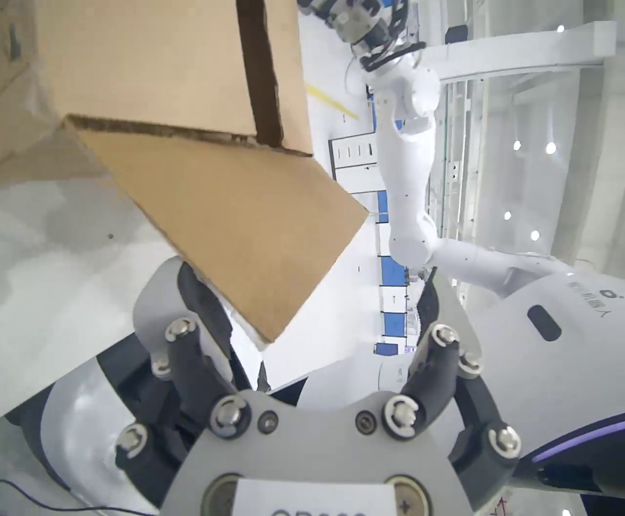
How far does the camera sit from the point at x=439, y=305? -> Around 3.8 in
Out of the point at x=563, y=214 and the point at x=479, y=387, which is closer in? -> The point at x=479, y=387
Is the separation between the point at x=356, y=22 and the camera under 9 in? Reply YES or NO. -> NO
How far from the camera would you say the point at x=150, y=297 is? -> Around 3.3 in
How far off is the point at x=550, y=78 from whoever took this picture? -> Around 147.0 in
